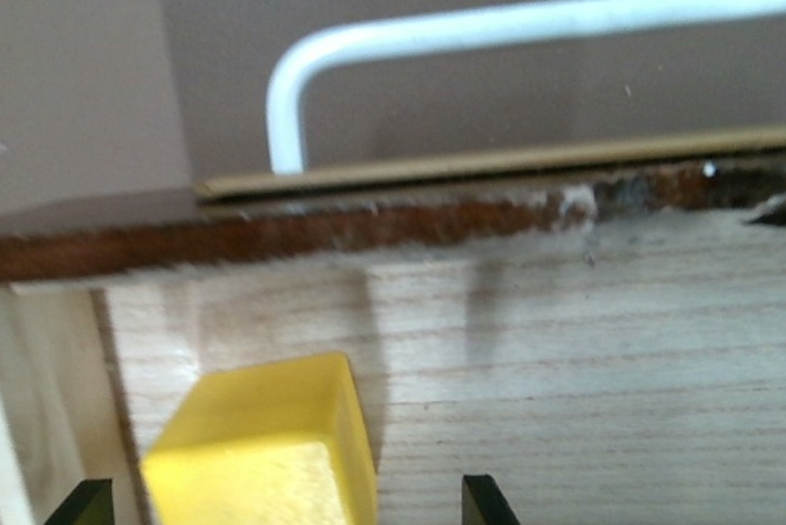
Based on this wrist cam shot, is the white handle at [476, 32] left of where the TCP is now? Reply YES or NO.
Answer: NO
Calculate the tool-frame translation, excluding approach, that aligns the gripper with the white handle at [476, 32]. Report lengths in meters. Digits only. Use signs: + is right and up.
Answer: 0.073, 0.148
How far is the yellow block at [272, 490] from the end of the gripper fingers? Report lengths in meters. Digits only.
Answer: 0.033
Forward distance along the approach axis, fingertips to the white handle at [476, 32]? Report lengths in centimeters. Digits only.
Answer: 9.8
